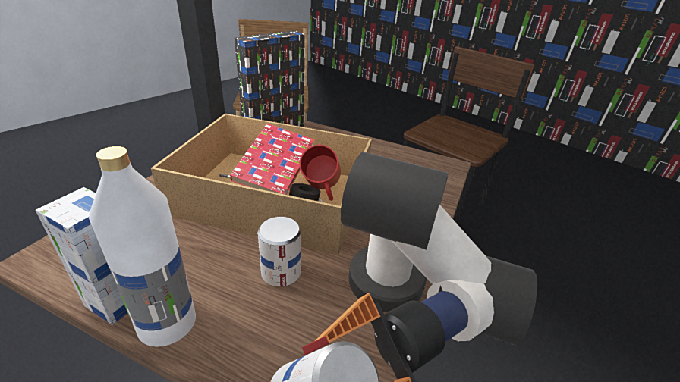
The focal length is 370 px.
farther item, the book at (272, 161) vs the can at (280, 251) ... The book.
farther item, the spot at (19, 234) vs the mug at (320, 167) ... The spot at (19, 234).
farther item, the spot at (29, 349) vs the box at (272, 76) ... The spot at (29, 349).
